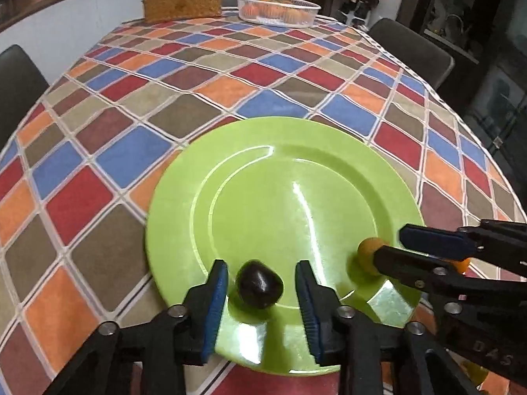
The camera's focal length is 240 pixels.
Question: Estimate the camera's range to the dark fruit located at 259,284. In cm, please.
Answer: From where the picture was taken, the dark fruit located at 259,284 is about 12.3 cm away.

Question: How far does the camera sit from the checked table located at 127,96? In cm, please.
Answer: The checked table located at 127,96 has a depth from the camera of 27.7 cm.

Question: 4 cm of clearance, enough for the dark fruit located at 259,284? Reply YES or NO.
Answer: YES

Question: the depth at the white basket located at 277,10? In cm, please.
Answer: The picture puts the white basket located at 277,10 at a depth of 50.4 cm.

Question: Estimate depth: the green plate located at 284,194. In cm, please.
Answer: The green plate located at 284,194 has a depth from the camera of 19.5 cm.

